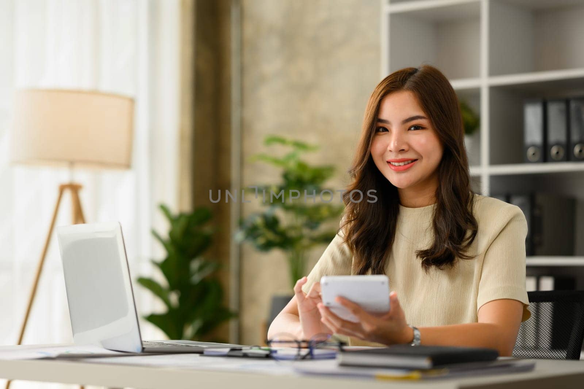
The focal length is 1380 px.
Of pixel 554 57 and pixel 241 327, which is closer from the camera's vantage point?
pixel 554 57

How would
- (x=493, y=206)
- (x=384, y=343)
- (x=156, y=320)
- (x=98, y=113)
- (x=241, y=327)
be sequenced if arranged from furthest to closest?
(x=241, y=327), (x=156, y=320), (x=98, y=113), (x=493, y=206), (x=384, y=343)

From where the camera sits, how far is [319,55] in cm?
802

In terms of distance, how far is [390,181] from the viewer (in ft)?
10.9

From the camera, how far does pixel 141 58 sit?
25.5 feet

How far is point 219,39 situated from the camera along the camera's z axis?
8.64 meters

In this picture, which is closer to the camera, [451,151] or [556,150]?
[451,151]

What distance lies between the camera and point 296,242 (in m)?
7.15

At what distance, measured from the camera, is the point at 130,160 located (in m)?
5.68

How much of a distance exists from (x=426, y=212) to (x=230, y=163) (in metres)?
5.21

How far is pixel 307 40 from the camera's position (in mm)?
8111

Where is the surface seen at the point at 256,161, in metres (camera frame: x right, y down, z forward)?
(-0.22, -0.20, 8.33)

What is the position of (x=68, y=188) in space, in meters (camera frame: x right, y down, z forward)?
(-0.93, -0.02, 5.74)

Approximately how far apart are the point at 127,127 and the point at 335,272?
229 cm

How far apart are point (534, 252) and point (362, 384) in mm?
4092

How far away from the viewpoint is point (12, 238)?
21.2 ft

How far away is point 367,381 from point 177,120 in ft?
21.3

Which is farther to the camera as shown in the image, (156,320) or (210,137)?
(210,137)

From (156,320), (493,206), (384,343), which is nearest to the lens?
(384,343)

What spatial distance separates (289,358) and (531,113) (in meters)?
3.66

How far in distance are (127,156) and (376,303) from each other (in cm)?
347

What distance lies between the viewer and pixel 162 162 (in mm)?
7997

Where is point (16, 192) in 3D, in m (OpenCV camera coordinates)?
(-1.31, -0.01, 6.55)
